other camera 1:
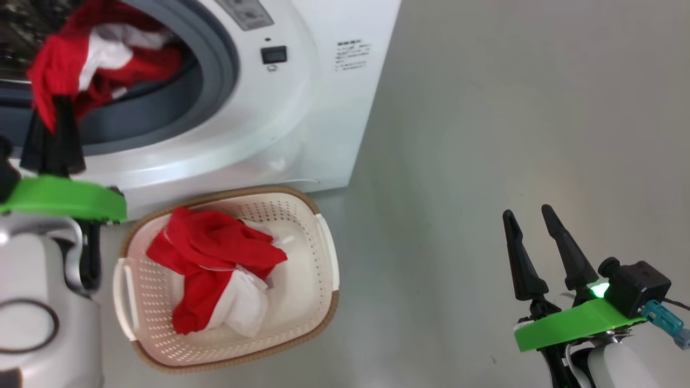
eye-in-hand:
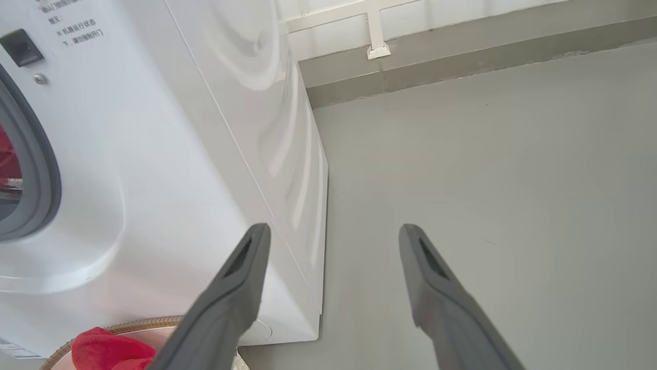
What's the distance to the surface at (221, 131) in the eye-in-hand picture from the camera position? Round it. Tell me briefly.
31 cm from the camera.
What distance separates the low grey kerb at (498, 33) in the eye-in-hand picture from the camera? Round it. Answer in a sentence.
It's about 112 cm away.
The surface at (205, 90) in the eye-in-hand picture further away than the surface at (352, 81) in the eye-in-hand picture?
No.
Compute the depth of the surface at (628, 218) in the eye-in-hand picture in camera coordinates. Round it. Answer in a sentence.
The camera is 57 cm from the surface at (628, 218) in the eye-in-hand picture.
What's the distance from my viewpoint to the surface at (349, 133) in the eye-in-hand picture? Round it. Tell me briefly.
Roughly 103 cm.
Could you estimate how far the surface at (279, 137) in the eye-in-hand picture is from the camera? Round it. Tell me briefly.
Somewhere near 48 cm.
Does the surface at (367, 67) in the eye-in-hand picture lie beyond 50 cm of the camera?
Yes.
